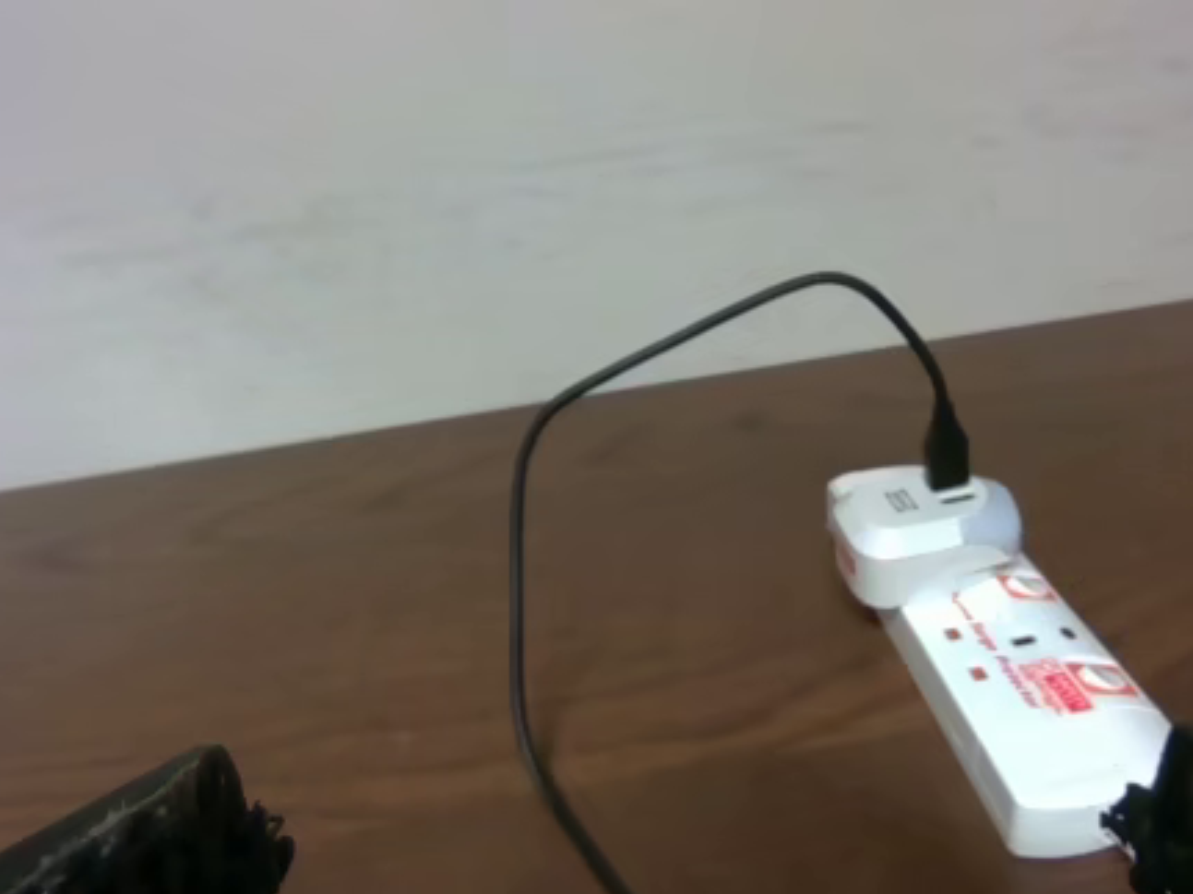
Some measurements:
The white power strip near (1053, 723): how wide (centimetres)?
Edge to edge, the white power strip near (1053, 723) spans 6.2 centimetres.
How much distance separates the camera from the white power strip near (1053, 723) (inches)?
The camera is separated from the white power strip near (1053, 723) by 11.4 inches.
